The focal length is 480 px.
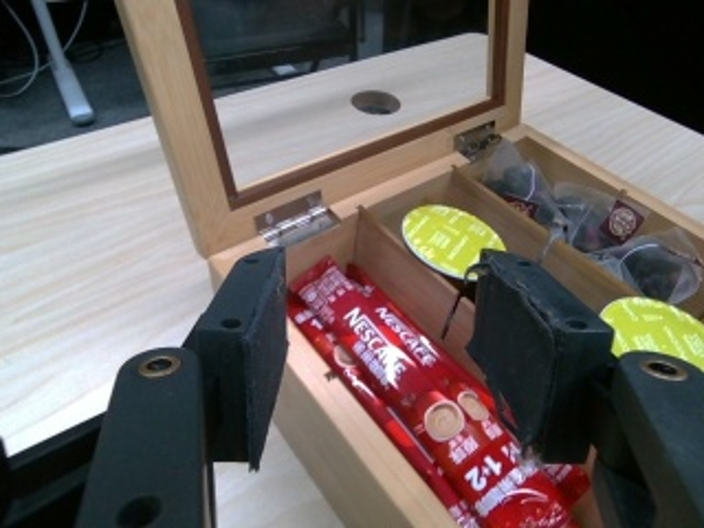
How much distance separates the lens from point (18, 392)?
9.34 inches

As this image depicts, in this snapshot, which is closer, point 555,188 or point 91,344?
point 91,344

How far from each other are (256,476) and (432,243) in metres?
0.136

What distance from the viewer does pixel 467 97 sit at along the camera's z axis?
293 millimetres

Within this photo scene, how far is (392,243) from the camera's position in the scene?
23.1 centimetres

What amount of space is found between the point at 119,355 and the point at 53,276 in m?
0.080

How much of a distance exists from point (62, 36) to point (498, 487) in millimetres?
2116

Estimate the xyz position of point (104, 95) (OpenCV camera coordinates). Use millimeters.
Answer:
(-870, -593, 1646)

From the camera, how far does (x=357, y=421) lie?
0.164m

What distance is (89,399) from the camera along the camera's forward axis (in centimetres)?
23.8

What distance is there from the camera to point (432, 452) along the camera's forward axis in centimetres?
17.9

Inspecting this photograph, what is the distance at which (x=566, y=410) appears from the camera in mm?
76

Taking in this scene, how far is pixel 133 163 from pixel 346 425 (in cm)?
30.6

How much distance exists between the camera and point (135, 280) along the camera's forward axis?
0.965 feet

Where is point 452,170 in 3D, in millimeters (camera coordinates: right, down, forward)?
(58, -54, 275)

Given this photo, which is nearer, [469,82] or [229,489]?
[229,489]

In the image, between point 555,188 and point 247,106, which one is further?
point 555,188
